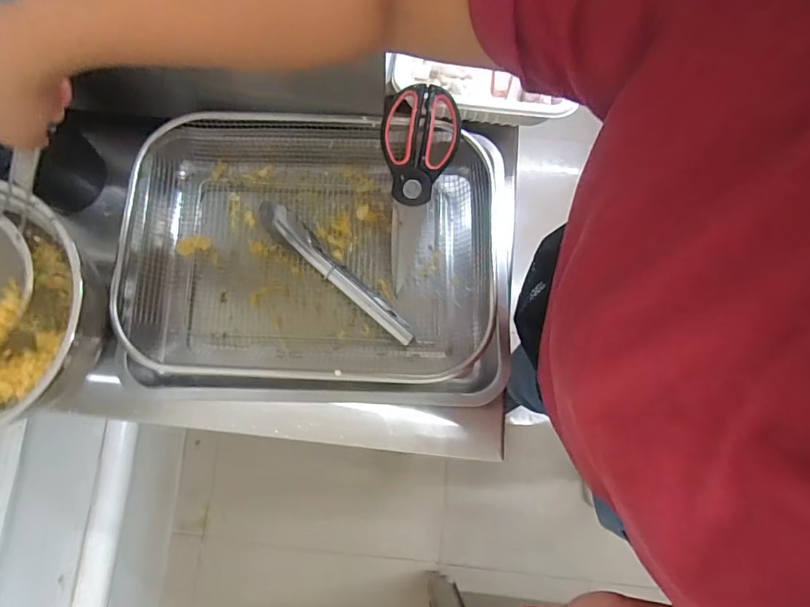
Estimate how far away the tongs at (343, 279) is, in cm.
51.2
